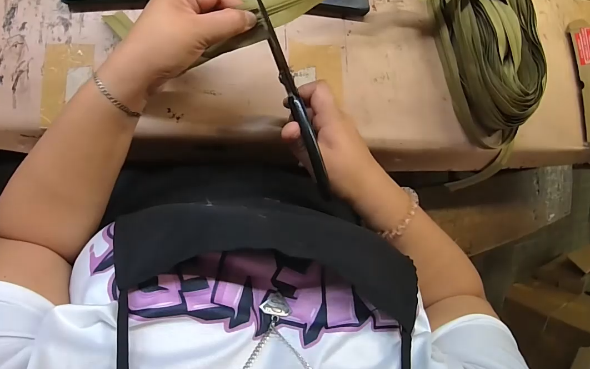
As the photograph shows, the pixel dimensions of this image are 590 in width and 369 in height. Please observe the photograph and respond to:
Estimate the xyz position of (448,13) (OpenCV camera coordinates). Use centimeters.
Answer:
(24.3, -23.4, 42.7)

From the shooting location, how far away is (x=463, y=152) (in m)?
0.494

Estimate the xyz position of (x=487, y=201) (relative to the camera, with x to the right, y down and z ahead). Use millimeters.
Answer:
(499, 63, 782)

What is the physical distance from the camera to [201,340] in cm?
19.4

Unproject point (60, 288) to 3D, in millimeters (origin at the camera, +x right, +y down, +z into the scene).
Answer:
(-176, 92, 215)

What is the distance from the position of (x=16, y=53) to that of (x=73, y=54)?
92 mm

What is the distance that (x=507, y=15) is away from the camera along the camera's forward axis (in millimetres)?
377

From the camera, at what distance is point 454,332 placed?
0.257 m

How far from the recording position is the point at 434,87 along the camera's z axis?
465mm

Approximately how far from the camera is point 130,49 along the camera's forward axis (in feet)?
0.719

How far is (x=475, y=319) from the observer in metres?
0.271

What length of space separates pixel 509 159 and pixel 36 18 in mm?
786

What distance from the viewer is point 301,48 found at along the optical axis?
0.409 meters

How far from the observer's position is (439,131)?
47.1 centimetres

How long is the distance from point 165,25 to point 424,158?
398 millimetres
